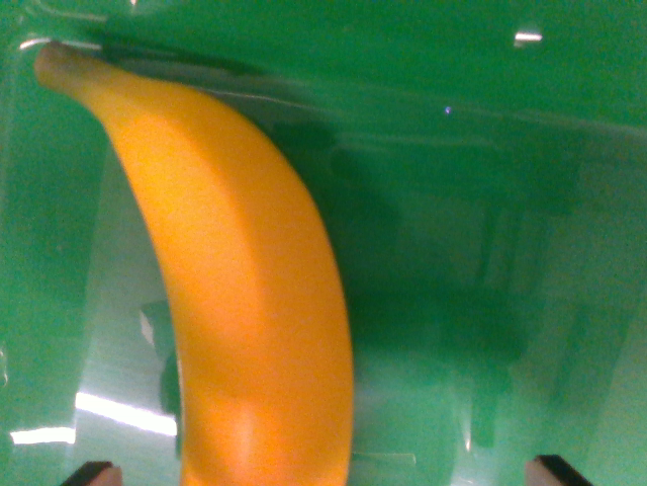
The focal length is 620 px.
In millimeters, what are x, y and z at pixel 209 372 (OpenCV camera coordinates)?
(-25, 26, 133)

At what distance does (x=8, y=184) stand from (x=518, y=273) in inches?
5.39

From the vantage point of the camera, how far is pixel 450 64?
0.504ft

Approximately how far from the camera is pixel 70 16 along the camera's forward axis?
0.158 m

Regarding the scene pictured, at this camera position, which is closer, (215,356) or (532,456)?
(215,356)

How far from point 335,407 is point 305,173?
0.060 m

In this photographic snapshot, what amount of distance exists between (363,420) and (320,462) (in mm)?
33

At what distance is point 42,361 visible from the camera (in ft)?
0.572

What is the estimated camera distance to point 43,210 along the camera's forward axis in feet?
0.551

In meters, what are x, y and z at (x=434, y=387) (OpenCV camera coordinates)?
(0.028, 0.037, 0.166)

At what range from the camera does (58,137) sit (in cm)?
16.4

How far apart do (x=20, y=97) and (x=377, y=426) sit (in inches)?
5.05

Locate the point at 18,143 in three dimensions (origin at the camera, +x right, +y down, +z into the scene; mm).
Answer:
(-82, -28, 165)

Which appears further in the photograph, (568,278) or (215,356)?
(568,278)

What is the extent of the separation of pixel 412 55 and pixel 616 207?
0.064 meters

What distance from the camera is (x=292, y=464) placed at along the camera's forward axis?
133mm

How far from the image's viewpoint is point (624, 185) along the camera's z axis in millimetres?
157

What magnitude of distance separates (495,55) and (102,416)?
0.143 m

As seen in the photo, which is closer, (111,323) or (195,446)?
(195,446)

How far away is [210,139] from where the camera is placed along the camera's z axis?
13.8cm

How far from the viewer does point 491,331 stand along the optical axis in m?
0.164
